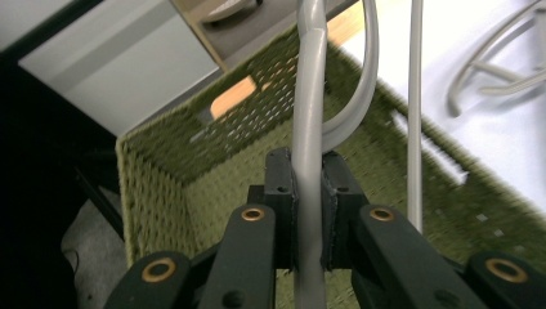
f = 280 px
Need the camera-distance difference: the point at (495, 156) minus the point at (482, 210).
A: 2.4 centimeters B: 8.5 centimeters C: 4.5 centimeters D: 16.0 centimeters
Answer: B
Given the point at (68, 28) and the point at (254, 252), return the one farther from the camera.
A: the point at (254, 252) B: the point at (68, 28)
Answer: B
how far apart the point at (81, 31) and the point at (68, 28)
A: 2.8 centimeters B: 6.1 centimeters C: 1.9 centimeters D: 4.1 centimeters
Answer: D
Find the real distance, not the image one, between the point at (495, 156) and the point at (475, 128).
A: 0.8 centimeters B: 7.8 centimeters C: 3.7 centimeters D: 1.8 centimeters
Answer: C
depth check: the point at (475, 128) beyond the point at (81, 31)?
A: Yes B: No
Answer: B
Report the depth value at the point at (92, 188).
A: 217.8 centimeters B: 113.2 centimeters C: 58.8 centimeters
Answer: B
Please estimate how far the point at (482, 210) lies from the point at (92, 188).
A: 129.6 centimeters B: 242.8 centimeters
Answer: A
